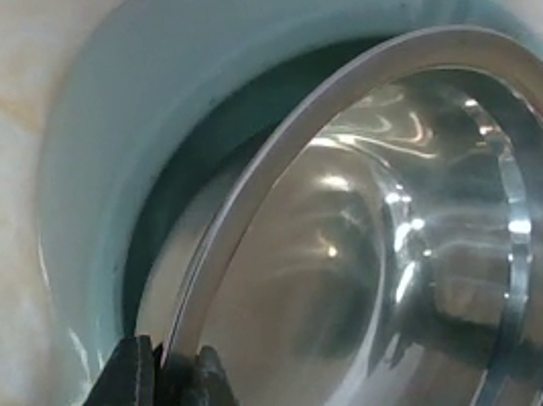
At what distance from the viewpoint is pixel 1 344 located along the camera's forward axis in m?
0.22

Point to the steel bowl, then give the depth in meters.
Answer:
[397, 305], 0.205 meters

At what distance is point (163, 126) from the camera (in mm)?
170

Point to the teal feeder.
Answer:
(102, 141)

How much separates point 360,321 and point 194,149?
6.4 centimetres

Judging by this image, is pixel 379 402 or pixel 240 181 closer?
pixel 240 181

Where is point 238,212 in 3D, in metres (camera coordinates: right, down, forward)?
(-0.005, 0.001, 0.122)

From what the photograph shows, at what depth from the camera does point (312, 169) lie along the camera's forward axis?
0.18 meters

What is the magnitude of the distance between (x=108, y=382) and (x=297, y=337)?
80 mm

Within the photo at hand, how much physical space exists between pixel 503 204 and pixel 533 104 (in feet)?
0.10

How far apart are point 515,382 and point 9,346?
0.14 m

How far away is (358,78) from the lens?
0.13m

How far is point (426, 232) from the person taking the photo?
0.20 metres

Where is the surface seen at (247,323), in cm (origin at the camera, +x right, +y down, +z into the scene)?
(-0.6, 2.7, 17.9)

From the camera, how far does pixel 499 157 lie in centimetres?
19.0

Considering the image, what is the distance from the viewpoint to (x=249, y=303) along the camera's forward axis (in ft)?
0.58

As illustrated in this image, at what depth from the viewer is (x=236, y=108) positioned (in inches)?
6.86

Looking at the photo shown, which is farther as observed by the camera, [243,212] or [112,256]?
[112,256]

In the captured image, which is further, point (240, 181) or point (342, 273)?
point (342, 273)
